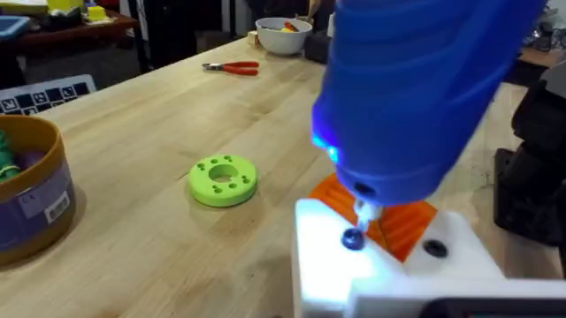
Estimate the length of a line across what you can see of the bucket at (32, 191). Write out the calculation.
Physical size ≈ 14.2 cm
Edge pixels: (38, 117), (38, 251)
Size in pixels = 251 − 117 = 134 px
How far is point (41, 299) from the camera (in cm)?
29.0
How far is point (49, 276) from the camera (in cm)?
30.8
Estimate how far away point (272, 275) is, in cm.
32.6
